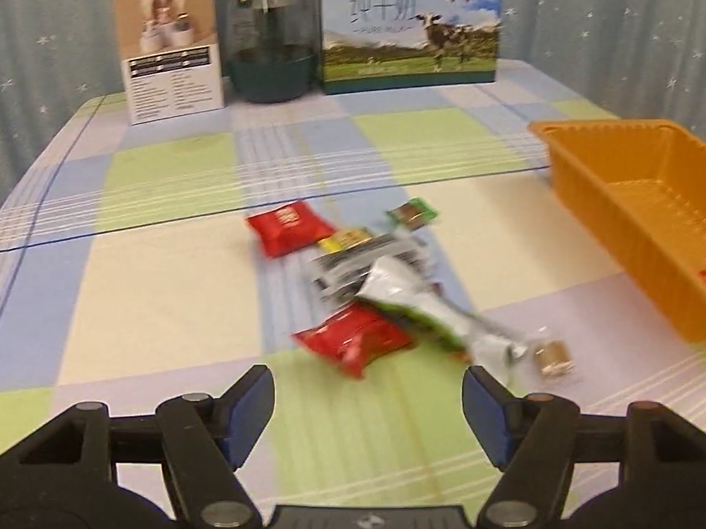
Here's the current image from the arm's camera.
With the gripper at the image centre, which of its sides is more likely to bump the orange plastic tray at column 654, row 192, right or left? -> Right.
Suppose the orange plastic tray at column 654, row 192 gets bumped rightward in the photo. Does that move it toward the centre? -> No.
